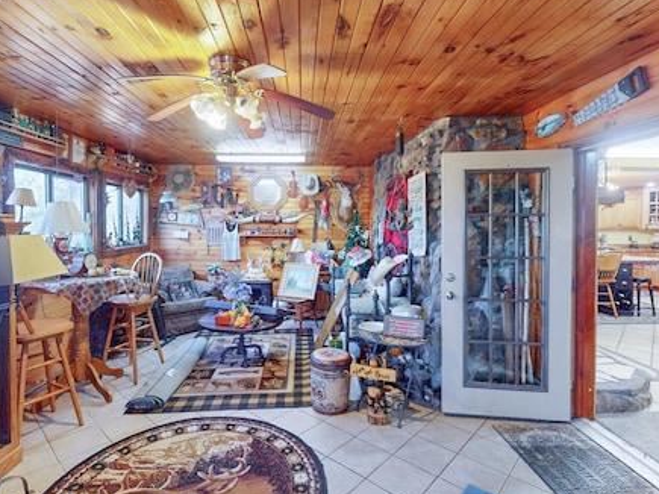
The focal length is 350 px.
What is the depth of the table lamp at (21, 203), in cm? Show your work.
Edge pixels: (35, 197), (16, 219)
Physical size ≈ 23.7 cm
Size in the image = sqrt((35 - 16)^2 + (219 - 197)^2) = 29 px
Depth = focal length * physical size / size in the image = 350 * 23.7 / 29 = 286.0 cm
